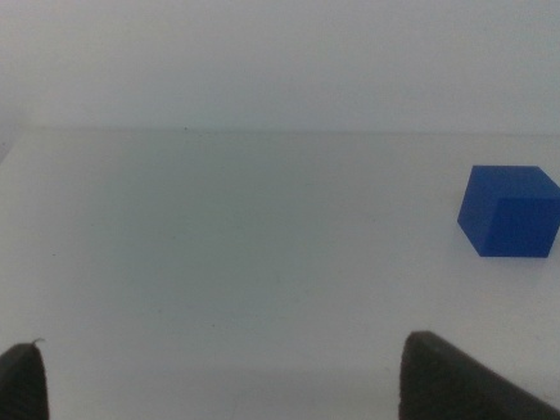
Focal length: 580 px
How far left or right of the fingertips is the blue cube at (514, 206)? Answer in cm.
right: 21.0 centimetres
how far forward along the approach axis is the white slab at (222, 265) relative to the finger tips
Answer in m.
0.278 metres
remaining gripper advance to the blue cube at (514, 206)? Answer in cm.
28.2 centimetres
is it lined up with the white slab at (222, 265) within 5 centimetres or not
no
